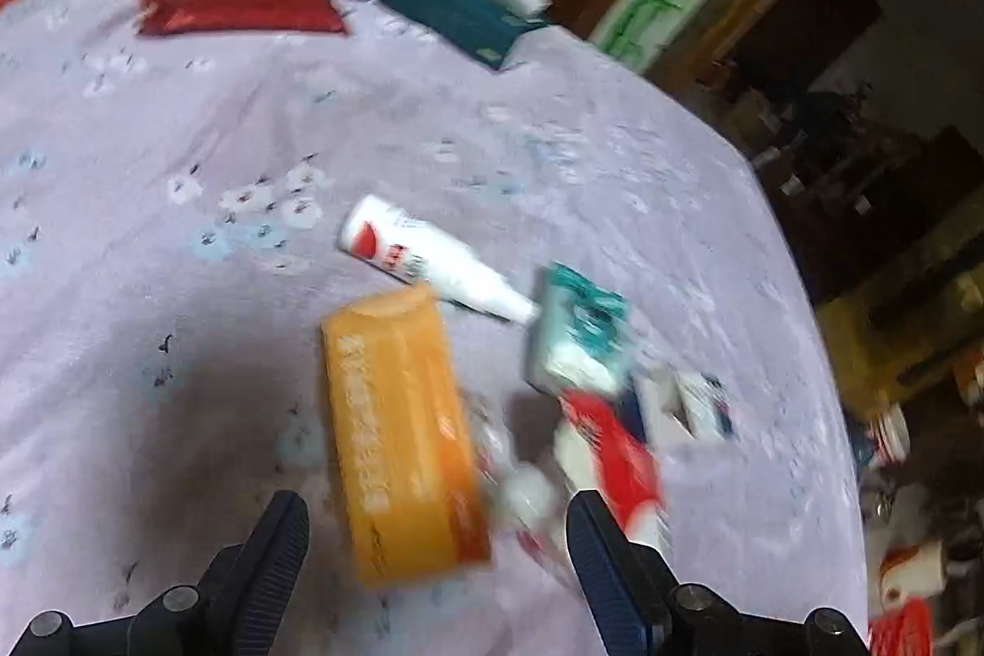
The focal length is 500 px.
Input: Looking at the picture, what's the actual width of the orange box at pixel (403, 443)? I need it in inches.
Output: Roughly 1.8 in
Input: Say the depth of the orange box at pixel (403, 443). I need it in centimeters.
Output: Roughly 16.9 cm
